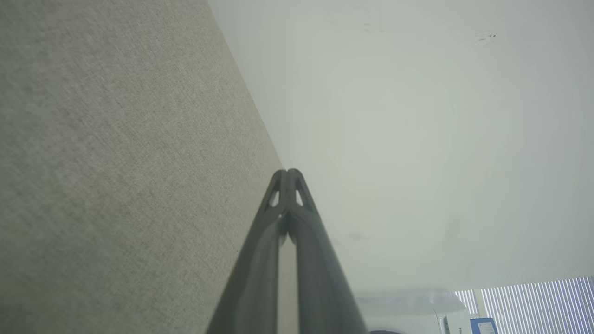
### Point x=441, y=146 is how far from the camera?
About 65.0 centimeters

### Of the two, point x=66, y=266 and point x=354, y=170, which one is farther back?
Point x=354, y=170

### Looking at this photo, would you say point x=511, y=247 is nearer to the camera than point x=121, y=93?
No

